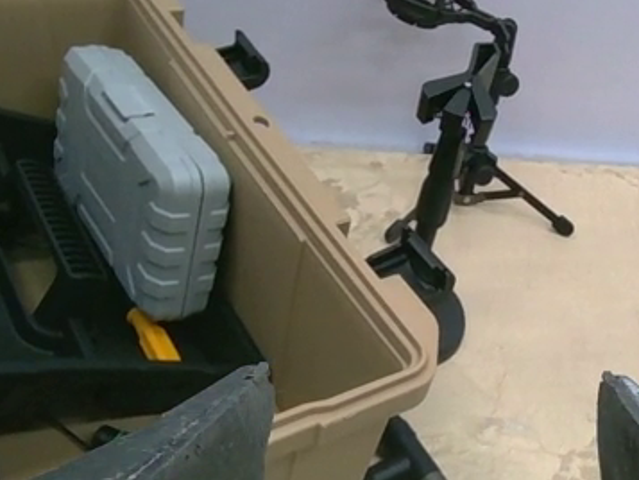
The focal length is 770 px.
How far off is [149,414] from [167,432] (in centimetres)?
43.4

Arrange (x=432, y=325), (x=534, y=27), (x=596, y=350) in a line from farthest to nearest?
(x=534, y=27) > (x=596, y=350) > (x=432, y=325)

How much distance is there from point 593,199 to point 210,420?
2.528 ft

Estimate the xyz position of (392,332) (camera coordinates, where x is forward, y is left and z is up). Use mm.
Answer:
(394, -39, -47)

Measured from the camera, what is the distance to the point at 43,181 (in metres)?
0.565

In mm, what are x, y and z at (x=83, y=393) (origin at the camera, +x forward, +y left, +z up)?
(469, 130, -87)

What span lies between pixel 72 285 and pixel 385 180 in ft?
1.213

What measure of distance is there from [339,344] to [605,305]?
35.5 centimetres

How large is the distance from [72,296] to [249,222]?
0.373 ft

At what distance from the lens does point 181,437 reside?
4.28 inches

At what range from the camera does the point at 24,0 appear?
0.608 metres

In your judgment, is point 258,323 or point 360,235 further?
point 360,235

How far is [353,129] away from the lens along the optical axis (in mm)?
827

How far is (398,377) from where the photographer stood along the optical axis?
0.366 metres

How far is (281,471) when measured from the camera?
383 millimetres

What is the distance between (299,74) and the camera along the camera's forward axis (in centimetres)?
78.9

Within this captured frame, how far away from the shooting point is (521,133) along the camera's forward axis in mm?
870

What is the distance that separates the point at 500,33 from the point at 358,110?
0.202m

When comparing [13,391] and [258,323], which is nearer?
[13,391]

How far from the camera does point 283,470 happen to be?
38.5 centimetres

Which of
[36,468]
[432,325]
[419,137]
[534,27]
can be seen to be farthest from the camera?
[419,137]

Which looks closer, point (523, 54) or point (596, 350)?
point (596, 350)

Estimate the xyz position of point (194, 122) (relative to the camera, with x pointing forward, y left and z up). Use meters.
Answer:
(0.550, 0.081, 0.079)
